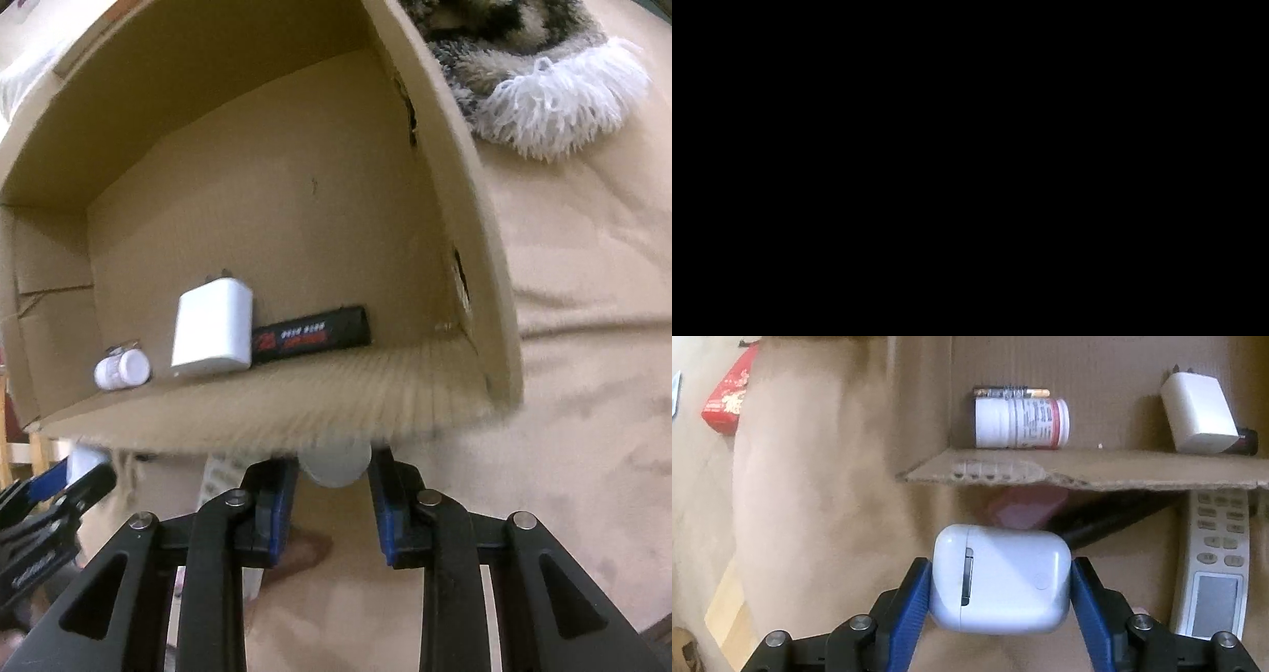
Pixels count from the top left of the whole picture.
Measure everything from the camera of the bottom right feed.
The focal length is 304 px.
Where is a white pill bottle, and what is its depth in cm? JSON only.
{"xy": [1021, 424], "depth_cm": 14.7}
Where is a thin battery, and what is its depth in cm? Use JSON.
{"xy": [1012, 392], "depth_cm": 15.7}
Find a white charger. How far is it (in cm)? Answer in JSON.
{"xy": [1196, 417], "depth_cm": 14.0}
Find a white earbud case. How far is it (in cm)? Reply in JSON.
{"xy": [1004, 592], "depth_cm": 10.4}
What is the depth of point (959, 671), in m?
0.136
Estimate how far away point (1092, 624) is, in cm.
8.4
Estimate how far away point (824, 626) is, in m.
0.136
